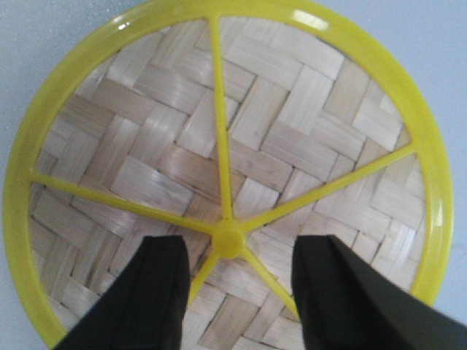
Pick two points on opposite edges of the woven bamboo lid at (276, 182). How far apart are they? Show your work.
Physical size: about 18.4 cm
Endpoints: (33, 182), (423, 182)
Size in the image = 423 - 33 = 390 px
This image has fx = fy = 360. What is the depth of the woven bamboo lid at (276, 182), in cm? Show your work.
Distance from the camera = focal length * physical size / size in the image = 360 * 18.4 / 390 = 17.0 cm
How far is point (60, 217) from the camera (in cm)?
16.7
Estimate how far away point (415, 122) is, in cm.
17.2
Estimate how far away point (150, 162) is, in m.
0.158
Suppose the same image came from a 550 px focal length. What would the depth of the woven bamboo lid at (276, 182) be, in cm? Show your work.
Distance from the camera = focal length * physical size / size in the image = 550 * 18.4 / 390 = 25.9 cm
